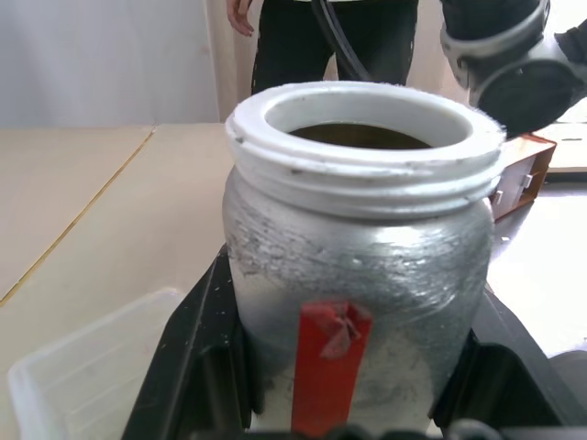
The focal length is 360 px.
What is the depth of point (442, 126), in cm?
6.2
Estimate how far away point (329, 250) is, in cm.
5.3
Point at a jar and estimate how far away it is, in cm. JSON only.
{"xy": [310, 240], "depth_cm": 5.3}
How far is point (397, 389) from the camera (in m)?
0.059
